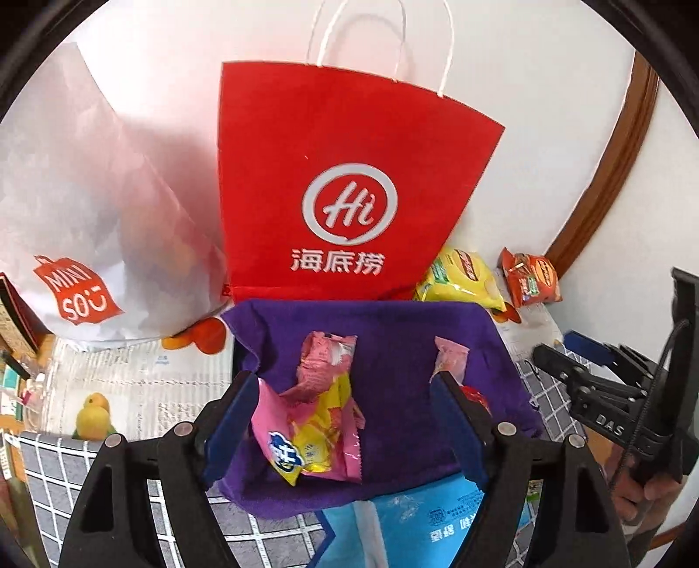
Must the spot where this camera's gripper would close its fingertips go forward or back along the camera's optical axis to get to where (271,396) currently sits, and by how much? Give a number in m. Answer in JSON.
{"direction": "forward", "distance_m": 0.050}

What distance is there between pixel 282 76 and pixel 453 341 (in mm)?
331

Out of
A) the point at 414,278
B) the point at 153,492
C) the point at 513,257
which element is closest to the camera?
the point at 153,492

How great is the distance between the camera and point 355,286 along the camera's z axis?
0.302 meters

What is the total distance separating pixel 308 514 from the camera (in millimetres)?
181

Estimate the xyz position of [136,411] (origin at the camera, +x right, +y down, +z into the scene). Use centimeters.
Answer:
(-21.4, 11.1, 19.8)

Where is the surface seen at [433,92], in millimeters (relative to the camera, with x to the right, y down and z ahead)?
(65, -155, 145)

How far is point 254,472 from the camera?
6.88 inches

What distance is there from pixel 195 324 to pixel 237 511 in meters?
0.212

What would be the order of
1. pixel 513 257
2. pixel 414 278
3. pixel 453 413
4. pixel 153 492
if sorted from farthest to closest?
pixel 513 257 → pixel 414 278 → pixel 153 492 → pixel 453 413

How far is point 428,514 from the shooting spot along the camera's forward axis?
15.2cm

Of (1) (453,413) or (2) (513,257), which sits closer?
(1) (453,413)

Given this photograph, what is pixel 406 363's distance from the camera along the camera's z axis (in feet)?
0.998

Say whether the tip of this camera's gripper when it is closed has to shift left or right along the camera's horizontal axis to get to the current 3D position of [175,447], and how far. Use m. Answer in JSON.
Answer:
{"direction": "left", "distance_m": 0.049}

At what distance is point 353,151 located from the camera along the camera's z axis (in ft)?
0.594

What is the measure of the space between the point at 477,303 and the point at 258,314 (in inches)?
11.83

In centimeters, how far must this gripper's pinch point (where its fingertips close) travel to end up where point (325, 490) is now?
12.9

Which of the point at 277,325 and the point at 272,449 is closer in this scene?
the point at 272,449

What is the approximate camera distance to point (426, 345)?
1.063 ft

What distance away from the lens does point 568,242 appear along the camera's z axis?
1.520 ft

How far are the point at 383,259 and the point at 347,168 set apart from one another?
11.0cm

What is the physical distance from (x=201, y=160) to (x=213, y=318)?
187 millimetres

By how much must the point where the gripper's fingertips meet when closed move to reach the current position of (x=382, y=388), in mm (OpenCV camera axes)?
(41, 57, 149)

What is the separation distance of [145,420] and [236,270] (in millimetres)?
186

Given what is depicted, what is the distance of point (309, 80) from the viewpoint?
0.130 m

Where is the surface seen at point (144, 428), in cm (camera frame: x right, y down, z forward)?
(-19.8, 12.4, 19.0)

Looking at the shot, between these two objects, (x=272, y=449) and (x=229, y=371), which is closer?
(x=272, y=449)
